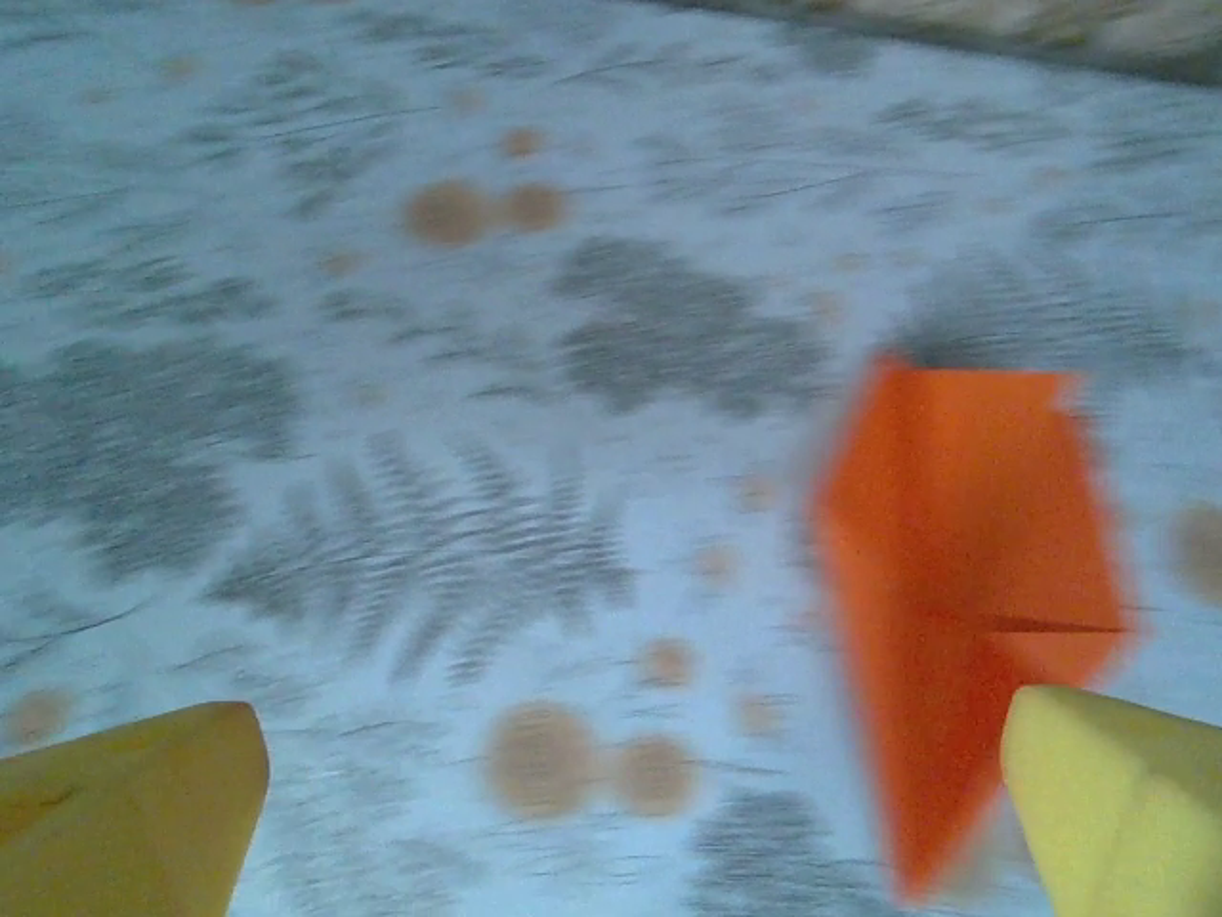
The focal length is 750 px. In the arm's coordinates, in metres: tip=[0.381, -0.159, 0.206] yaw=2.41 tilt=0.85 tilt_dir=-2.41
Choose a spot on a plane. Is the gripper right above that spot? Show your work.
Plane: pixel (965, 574)
Where the gripper would land: (570, 756)
Error right in the image ≈ 0.153 m
Error up in the image ≈ 0.065 m
Image right, in the arm's axes = (cos(yaw), sin(yaw)) = (cos(2.41), sin(2.41)) = (-0.744, 0.668)
Image up, in the arm's axes = (-sin(yaw), cos(yaw)) = (-0.668, -0.744)
Move = error right × image right + error up × image up = 0.153 × (-0.744, 0.668) + 0.065 × (-0.668, -0.744) = (-0.157, 0.054) m
New position = tip + move = (0.381, -0.159) + (-0.157, 0.054) = (0.224, -0.105) m
Distance to move = √((-0.157)² + 0.054²) = 0.166 m
Lined up (within 0.02 m)? 0.166 ≥ 0.02, so no
